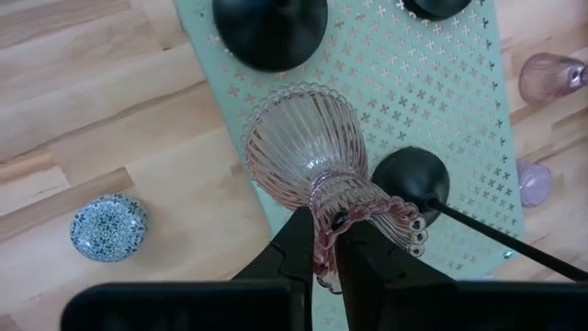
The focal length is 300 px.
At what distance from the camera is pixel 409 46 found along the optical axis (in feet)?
0.686

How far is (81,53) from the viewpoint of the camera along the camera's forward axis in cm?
27.5

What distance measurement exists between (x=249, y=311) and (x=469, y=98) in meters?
0.252

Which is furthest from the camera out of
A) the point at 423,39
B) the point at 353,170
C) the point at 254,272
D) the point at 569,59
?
the point at 569,59

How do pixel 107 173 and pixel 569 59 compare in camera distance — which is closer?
pixel 107 173

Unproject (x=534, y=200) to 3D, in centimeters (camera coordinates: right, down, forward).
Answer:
(32.4, 4.4, 40.0)

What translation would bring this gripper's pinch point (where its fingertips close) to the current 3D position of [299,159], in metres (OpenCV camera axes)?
(-0.009, -0.023, 0.016)

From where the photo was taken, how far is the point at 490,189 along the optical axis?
257 mm

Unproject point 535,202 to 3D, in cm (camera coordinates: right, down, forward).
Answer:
(32.7, 4.7, 40.2)

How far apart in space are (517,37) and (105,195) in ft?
1.744

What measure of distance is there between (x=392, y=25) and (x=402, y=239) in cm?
16.1

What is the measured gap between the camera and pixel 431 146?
0.231m

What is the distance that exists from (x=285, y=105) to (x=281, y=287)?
0.114 meters

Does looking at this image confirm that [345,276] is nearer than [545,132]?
Yes

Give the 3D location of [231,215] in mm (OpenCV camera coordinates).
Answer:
(-75, 54, 343)

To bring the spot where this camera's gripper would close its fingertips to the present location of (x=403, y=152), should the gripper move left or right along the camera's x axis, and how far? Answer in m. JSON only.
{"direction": "right", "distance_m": 0.070}

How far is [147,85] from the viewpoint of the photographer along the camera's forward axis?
0.965ft

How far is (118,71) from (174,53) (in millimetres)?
55

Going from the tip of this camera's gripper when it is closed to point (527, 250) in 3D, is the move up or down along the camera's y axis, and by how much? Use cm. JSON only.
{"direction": "down", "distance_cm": 2.0}

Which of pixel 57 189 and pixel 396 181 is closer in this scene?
pixel 396 181

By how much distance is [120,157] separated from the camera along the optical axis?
0.301 meters

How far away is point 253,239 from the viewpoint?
0.356 m

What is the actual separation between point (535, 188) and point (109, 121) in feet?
1.702

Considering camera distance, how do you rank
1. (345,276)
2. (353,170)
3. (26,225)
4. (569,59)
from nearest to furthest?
(345,276) → (353,170) → (26,225) → (569,59)

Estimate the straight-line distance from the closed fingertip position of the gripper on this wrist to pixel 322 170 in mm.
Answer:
21

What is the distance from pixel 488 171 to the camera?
25.2 centimetres

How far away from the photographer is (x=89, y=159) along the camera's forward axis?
0.967 ft
